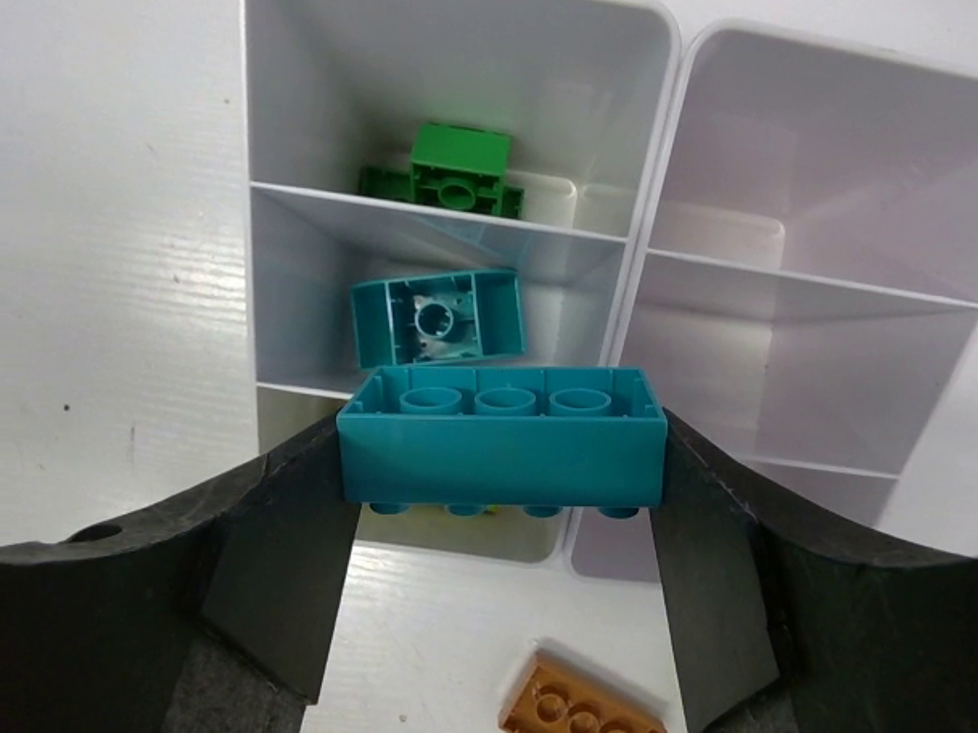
Should the operator aim the camera further right or left to frame the tray at (x=837, y=203) in the middle? Right
Which of the green brick at (x=447, y=171) or the cyan brick at (x=504, y=436) sits with a smaller gap to the image's lower border? The cyan brick
